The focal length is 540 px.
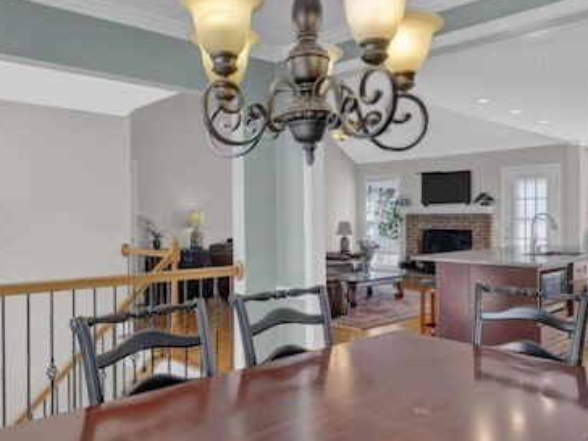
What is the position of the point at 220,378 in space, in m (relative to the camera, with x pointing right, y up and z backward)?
(-0.24, -0.52, -1.76)

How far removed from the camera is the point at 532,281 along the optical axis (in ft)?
14.5

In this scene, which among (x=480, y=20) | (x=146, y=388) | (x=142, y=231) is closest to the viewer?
(x=146, y=388)

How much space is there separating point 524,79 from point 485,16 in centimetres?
267

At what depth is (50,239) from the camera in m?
4.97

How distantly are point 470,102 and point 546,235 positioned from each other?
340 centimetres

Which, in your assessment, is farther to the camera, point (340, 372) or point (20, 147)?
point (20, 147)

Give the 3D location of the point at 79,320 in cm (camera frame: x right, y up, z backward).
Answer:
(-66, -31, -162)

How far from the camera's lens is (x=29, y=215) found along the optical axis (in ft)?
15.9

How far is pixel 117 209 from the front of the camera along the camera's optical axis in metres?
5.39

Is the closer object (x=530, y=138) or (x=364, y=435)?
(x=364, y=435)

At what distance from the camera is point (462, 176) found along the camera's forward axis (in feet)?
32.1

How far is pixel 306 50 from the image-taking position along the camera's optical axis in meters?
1.57

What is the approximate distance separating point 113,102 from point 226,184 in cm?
411

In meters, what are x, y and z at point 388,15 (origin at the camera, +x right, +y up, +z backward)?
(0.25, 0.56, -1.49)

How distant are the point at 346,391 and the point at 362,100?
35.4 inches

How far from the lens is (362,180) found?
38.2 ft

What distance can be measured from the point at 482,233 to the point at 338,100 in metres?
8.51

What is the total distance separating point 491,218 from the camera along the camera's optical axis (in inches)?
372

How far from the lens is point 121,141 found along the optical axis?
5.46 m

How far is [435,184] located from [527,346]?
8243 mm

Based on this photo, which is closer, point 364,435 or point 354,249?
point 364,435

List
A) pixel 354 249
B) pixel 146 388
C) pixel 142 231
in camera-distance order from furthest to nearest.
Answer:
pixel 354 249, pixel 142 231, pixel 146 388
